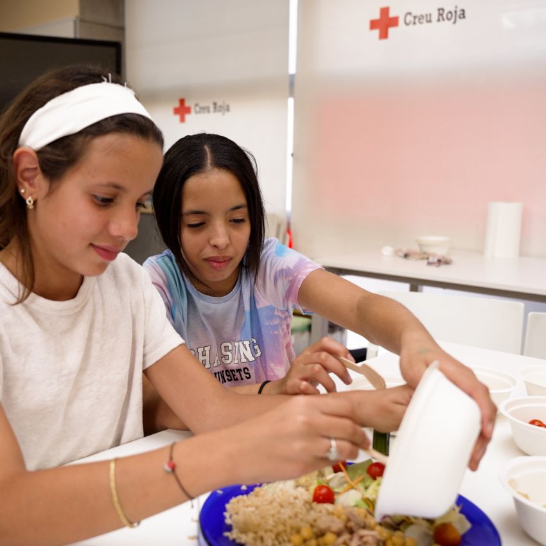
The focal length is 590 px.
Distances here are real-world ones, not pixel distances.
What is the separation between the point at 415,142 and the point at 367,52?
0.71 m

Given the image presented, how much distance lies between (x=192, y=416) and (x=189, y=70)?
4.33 metres

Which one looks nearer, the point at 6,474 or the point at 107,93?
the point at 6,474

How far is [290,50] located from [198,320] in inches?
124

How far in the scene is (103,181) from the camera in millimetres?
855

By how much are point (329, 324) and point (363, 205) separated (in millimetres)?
1112

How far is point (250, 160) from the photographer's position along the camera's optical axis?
1.54m

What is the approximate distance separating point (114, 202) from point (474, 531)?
671 mm

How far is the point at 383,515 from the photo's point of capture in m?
0.64

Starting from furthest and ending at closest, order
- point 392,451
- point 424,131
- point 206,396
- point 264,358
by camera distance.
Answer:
1. point 424,131
2. point 264,358
3. point 206,396
4. point 392,451

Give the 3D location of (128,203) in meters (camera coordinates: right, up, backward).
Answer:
(-0.22, 0.11, -0.89)

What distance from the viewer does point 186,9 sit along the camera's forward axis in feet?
15.8

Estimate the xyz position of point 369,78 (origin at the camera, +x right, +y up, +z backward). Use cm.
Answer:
(63, 126, -381)

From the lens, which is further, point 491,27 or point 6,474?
point 491,27

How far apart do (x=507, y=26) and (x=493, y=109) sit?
44cm

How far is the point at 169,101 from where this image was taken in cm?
512

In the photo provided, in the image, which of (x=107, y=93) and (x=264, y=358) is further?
(x=264, y=358)

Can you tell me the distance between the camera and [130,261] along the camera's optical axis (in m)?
1.20

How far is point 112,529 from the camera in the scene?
698 millimetres

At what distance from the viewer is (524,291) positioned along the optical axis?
2.34 metres

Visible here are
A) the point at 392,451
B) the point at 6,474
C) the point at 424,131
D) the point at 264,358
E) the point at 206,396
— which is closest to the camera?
the point at 392,451

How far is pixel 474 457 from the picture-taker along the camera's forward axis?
2.37 feet

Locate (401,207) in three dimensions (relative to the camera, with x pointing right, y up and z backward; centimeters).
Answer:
(82, 42, -373)
